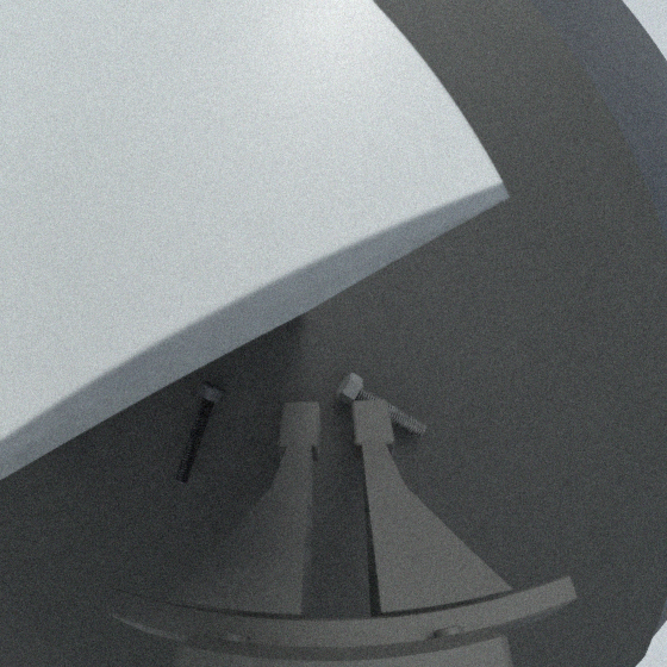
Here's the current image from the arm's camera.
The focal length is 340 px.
With respect to the fingers, the bolt located at 210,397 is located on the left.
The gripper is lined up with the bolt located at 357,393 once it moves 6 mm to the right and 5 mm up.
To be in line with the box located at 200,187, the fingertips should slide 7 mm to the left.
The gripper, to aim squarely at the box, must move in the image up.
Horizontally, the surface at 471,290 is offset from the gripper to the right.
